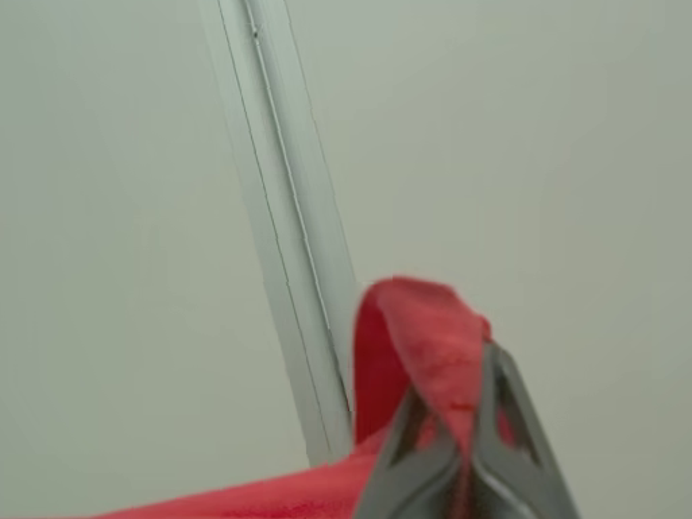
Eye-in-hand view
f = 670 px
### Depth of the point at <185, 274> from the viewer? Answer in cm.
61.8 centimetres from the camera.

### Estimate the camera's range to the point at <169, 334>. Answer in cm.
I'd estimate 61.4 centimetres.

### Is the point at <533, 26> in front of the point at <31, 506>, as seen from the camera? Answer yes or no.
Yes.

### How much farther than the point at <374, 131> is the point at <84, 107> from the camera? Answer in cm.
The point at <84, 107> is farther by 10.5 centimetres.

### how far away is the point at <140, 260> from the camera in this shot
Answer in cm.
Approximately 63.5 centimetres.

